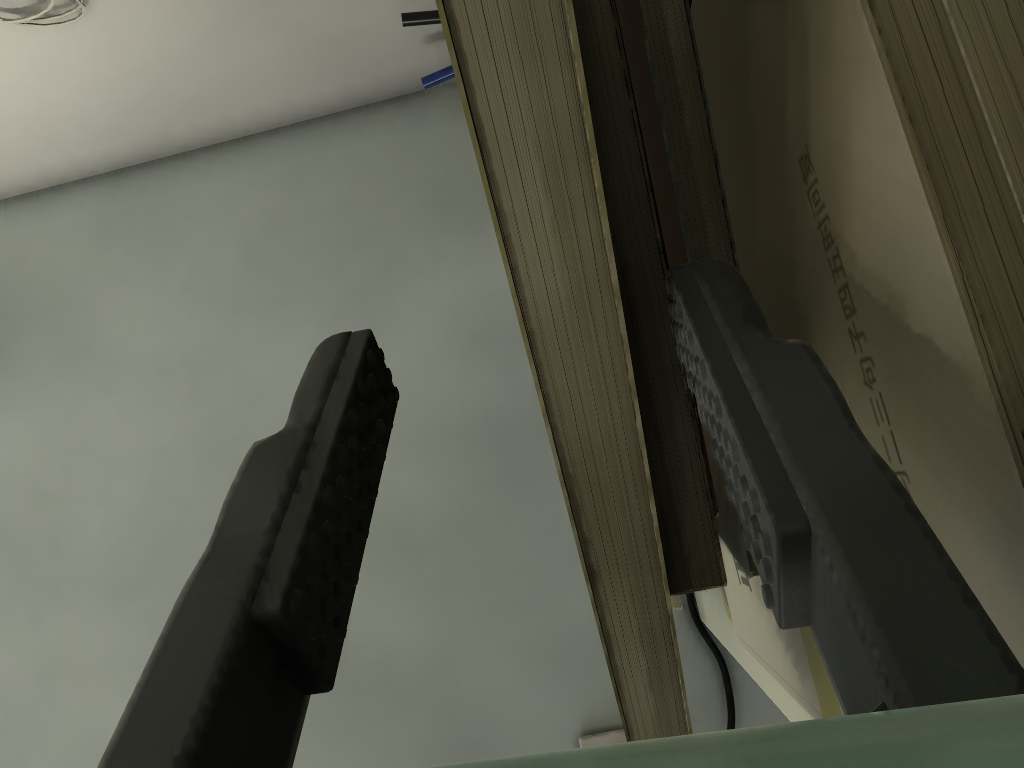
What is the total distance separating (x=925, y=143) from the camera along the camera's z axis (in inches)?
3.53

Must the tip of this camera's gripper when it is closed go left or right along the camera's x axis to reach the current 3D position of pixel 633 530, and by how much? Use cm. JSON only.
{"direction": "right", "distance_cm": 2.1}

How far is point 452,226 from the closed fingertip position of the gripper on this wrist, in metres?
0.65

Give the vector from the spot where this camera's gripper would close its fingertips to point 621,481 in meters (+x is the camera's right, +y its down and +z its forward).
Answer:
(0.018, 0.031, -0.004)

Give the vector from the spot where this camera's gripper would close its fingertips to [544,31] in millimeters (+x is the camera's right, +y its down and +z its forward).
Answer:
(2, -30, -45)

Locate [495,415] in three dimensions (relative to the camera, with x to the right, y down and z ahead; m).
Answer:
(-0.017, 0.032, 0.720)

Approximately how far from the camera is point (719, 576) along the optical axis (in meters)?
0.20

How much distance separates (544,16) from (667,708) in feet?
0.49

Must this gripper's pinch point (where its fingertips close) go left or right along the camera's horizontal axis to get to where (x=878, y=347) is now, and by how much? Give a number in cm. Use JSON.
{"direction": "right", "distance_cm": 5.4}

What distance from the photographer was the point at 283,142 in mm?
801

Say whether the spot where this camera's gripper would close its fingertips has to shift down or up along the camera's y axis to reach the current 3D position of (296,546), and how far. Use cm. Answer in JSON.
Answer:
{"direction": "down", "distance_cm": 3.3}

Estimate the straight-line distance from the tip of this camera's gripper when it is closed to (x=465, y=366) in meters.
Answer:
0.60

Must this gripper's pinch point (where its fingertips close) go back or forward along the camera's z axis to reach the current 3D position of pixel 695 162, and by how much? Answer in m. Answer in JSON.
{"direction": "forward", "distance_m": 0.043}

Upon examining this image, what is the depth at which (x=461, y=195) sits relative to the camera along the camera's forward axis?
2.508ft

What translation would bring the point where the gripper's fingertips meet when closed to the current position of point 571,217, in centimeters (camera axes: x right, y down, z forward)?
(0.6, -1.0, -3.1)

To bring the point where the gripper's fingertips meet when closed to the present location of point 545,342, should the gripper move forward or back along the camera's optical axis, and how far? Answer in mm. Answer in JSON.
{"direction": "back", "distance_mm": 20}

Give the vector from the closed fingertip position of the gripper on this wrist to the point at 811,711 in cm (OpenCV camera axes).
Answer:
(8.5, 10.9, 7.5)

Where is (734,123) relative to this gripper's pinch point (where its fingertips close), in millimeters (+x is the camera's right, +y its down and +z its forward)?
(46, -43, 23)
